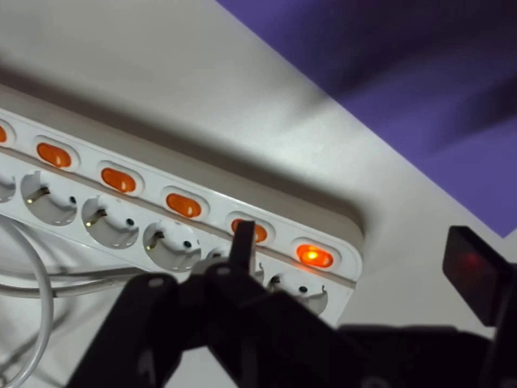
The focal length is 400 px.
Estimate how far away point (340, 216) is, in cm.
26.6
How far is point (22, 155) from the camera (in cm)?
24.8
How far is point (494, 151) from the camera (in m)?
0.230
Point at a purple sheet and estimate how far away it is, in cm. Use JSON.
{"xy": [505, 162], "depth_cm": 23.2}
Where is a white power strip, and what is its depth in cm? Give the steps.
Position in the image: (108, 201)
Endpoints: (113, 256), (156, 145)
Apparent size = sqrt((156 - 113)**2 + (256 - 145)**2) = 119 px
Actual size ~ 8.1 cm
Depth = focal length * actual size / apparent size = 400 * 8.1 / 119 = 27.2 cm
